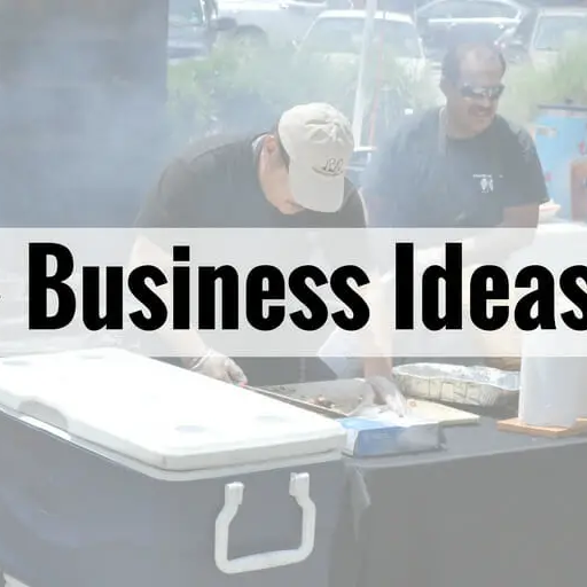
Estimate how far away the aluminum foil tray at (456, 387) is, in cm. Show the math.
Opposite edges: (397, 381), (519, 388)
Real span ≈ 31.3 cm
Span in the image = √((519 − 397)² + (388 − 381)²) = 122 px
Focal length ≈ 1510 px
Distance = focal length × real span / span in the image = 1510 × 31.3 / 122 = 387.4 cm
